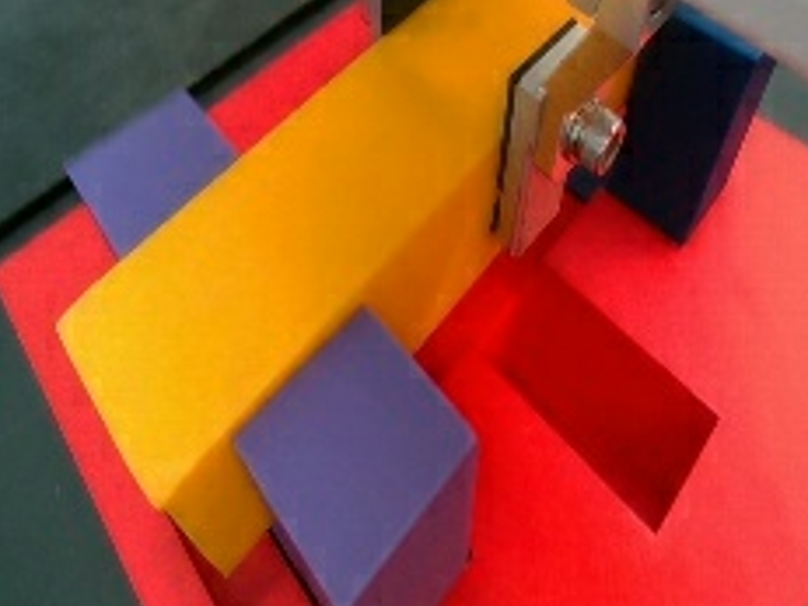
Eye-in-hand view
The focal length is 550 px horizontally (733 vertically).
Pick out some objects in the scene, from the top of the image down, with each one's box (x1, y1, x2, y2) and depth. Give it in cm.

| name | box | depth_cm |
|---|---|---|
| dark blue block | [609, 7, 773, 242] | 15.0 |
| purple block | [66, 91, 234, 256] | 12.6 |

